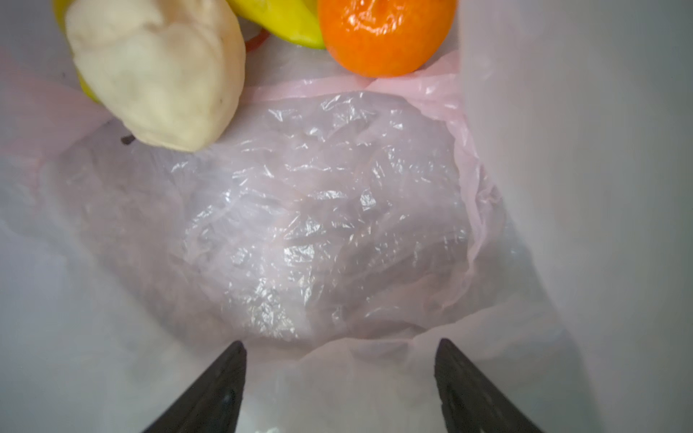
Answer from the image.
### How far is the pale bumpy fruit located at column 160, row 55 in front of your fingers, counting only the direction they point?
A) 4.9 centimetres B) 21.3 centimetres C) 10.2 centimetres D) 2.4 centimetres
A

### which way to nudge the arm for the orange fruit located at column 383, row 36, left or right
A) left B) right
B

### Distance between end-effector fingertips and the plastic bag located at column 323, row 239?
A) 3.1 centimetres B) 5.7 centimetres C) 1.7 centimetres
B

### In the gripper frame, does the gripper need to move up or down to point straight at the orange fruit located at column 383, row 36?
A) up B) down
A

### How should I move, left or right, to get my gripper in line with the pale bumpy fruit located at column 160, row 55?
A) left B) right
A

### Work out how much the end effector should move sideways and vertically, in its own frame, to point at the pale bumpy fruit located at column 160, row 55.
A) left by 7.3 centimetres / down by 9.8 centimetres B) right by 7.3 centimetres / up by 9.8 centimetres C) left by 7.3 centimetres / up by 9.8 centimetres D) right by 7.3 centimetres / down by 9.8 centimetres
C

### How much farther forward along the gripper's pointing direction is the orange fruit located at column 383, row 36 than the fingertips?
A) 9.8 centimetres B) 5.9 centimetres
B

